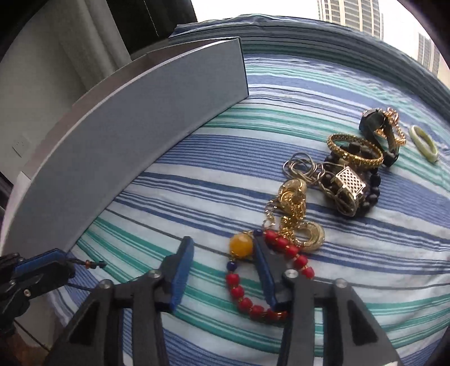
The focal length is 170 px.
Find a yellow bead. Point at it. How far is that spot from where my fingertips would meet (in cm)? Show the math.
Where the fingertips would meet: pixel (224, 241), depth ≈ 12.9 cm
Yellow bead: pixel (240, 245), depth ≈ 11.6 cm
Ahead = object depth − fingertip depth = 11.6 − 12.9 = -1.3 cm
Right of the fingertips ≈ 1.1 cm
Down from the fingertips ≈ 0.0 cm
Total distance = √(ahead² + right² + down²) = √((-1.3)² + 1.1² + 0.0²) = 1.7 cm
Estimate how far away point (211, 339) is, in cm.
9.1
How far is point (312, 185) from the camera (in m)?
0.140
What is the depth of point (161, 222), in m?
0.150
